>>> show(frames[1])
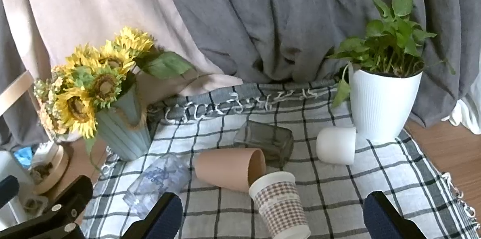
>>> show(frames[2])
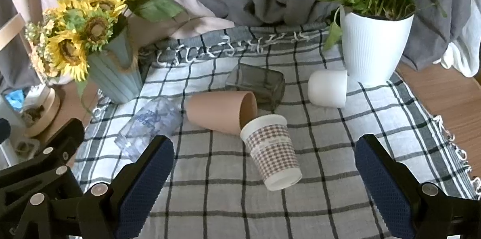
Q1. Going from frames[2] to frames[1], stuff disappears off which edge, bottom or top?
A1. Bottom.

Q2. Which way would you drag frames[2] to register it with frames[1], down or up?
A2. Down.

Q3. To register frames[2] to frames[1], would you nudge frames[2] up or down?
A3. Down.

